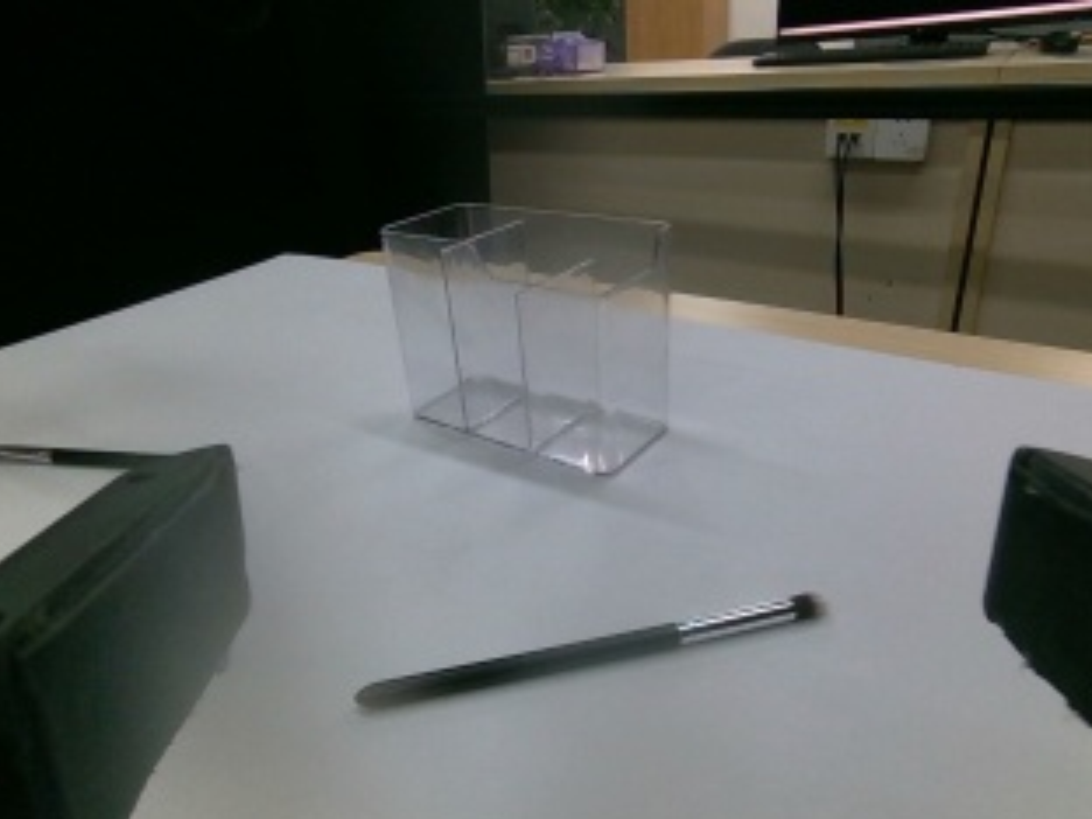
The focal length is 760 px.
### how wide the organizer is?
Approximately 13.3 cm

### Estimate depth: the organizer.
Approximately 31.7 cm

